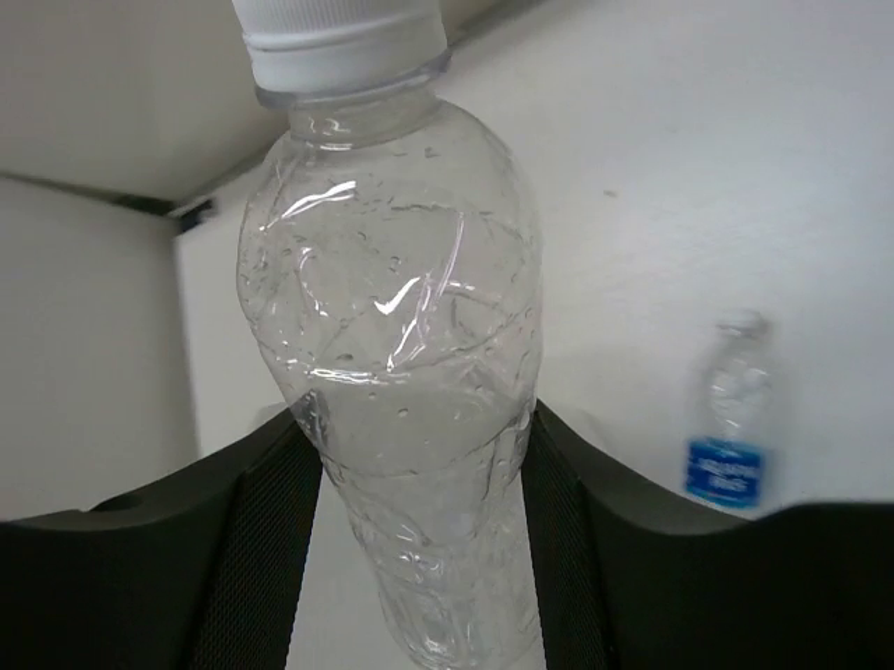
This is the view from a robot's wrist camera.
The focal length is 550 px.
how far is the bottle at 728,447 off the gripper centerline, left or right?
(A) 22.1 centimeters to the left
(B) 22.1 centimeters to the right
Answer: (B)
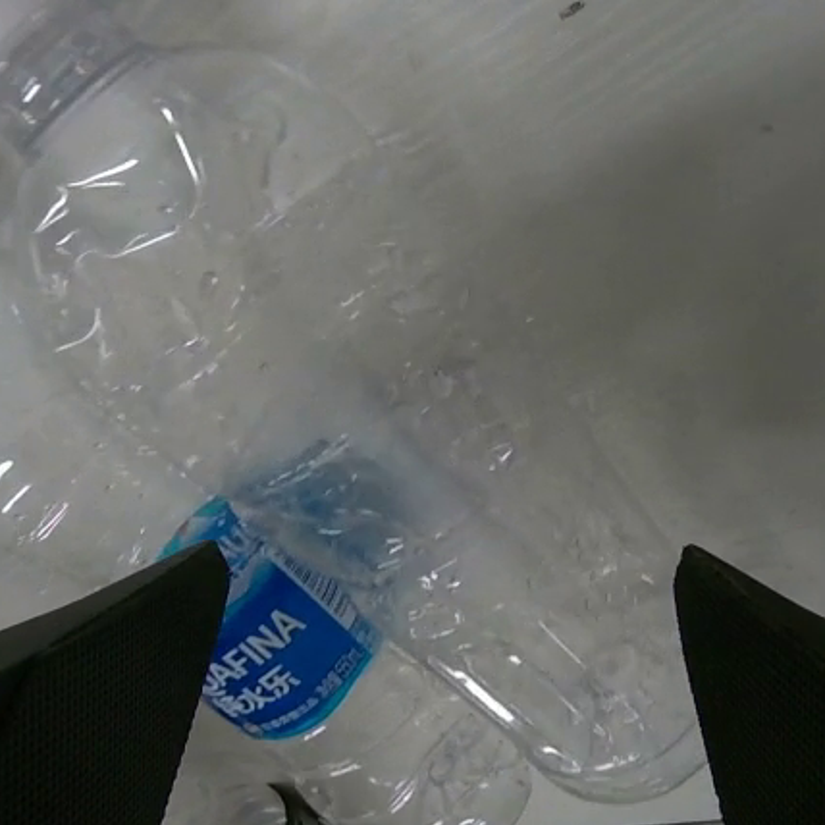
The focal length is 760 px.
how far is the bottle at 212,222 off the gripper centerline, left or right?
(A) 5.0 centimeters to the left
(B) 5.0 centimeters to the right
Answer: (A)
